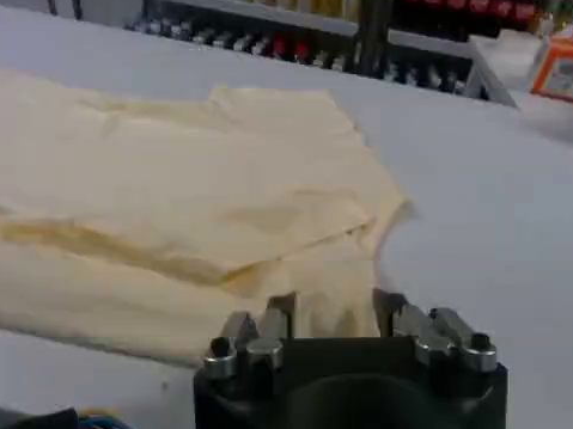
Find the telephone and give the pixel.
No telephone visible
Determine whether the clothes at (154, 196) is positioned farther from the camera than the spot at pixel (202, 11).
No
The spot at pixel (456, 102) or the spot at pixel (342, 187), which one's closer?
spot at pixel (342, 187)
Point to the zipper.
Not in view
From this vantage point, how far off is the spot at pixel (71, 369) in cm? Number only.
22.5
